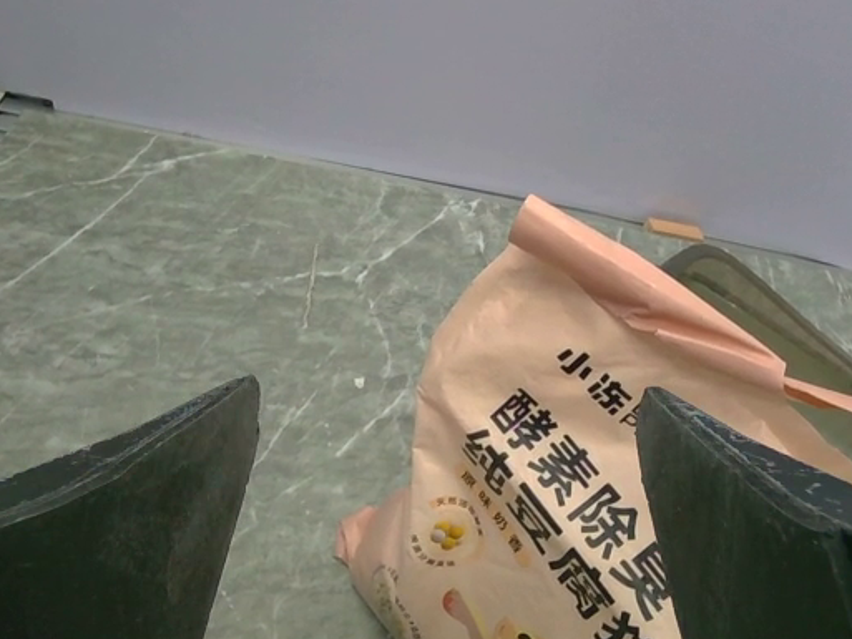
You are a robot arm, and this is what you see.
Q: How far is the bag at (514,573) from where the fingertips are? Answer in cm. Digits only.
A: 17.4
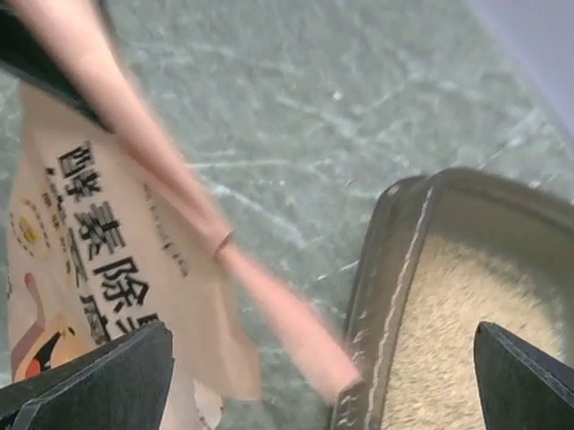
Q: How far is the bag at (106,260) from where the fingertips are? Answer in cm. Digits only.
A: 12.7
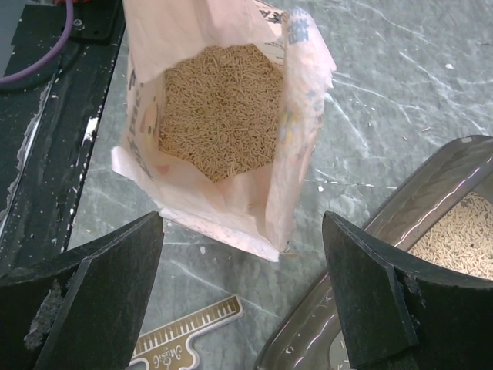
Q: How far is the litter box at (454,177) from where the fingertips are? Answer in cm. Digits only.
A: 19.7
